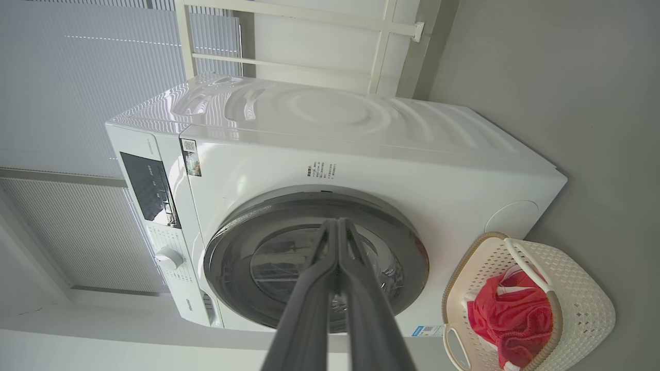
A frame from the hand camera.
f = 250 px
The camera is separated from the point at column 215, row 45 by 1.011 m.
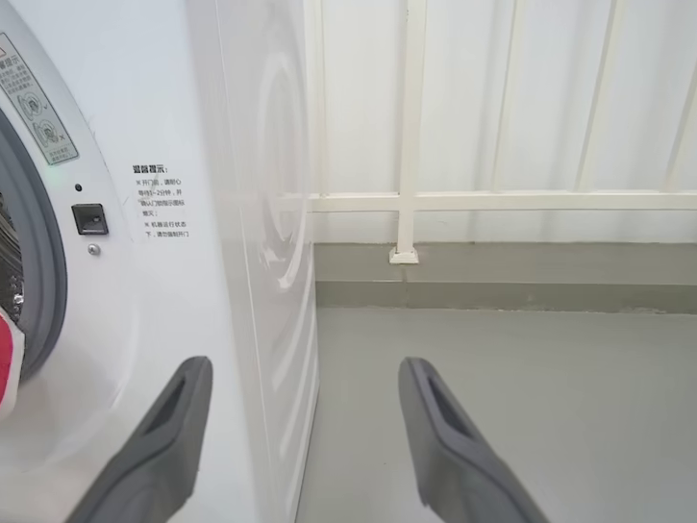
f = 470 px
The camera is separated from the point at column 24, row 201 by 0.288 m.
